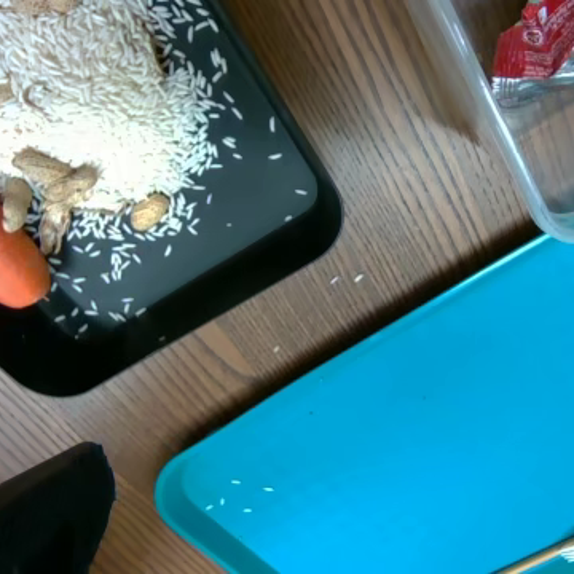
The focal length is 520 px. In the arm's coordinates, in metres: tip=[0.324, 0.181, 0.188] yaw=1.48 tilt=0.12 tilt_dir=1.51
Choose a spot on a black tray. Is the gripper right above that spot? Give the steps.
Black tray: at (267, 228)
Spot straight below the gripper: (311, 190)
Offset right in the image ≈ -0.024 m
Offset up in the image ≈ -0.021 m
Image right, in the arm's axes = (cos(yaw), sin(yaw)) = (cos(1.48), sin(1.48)) = (0.091, 0.996)
Image up, in the arm's axes = (-sin(yaw), cos(yaw)) = (-0.996, 0.091)
Move = offset right * image right + offset up * image up = -0.024 * (0.091, 0.996) + (-0.021) * (-0.996, 0.091) = (0.019, -0.026) m
Target = tip + move = (0.324, 0.181) + (0.019, -0.026) = (0.343, 0.155) m
Distance to move = sqrt(0.019^2 + (-0.026)^2) = 0.032 m
Lined up (within 0.02 m)? 0.032 >= 0.02, so no
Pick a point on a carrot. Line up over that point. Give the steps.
Carrot: at (0, 260)
Spot straight below the gripper: (311, 190)
Offset right in the image ≈ -0.147 m
Offset up in the image ≈ -0.022 m
Image right, in the arm's axes = (cos(yaw), sin(yaw)) = (cos(1.48), sin(1.48)) = (0.091, 0.996)
Image up, in the arm's axes = (-sin(yaw), cos(yaw)) = (-0.996, 0.091)
Move = offset right * image right + offset up * image up = -0.147 * (0.091, 0.996) + (-0.022) * (-0.996, 0.091) = (0.009, -0.148) m
Target = tip + move = (0.324, 0.181) + (0.009, -0.148) = (0.333, 0.033) m
Distance to move = sqrt(0.009^2 + (-0.148)^2) = 0.148 m
Lined up to begin with (within 0.02 m)? 0.148 >= 0.02, so no
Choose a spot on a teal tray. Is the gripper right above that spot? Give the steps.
Teal tray: at (415, 463)
Spot straight below the gripper: (311, 190)
Offset right in the image ≈ 0.066 m
Offset up in the image ≈ -0.198 m
Image right, in the arm's axes = (cos(yaw), sin(yaw)) = (cos(1.48), sin(1.48)) = (0.091, 0.996)
Image up, in the arm's axes = (-sin(yaw), cos(yaw)) = (-0.996, 0.091)
Move = offset right * image right + offset up * image up = 0.066 * (0.091, 0.996) + (-0.198) * (-0.996, 0.091) = (0.203, 0.048) m
Target = tip + move = (0.324, 0.181) + (0.203, 0.048) = (0.527, 0.229) m
Distance to move = sqrt(0.203^2 + 0.048^2) = 0.209 m
Lined up (within 0.02 m)? 0.209 >= 0.02, so no
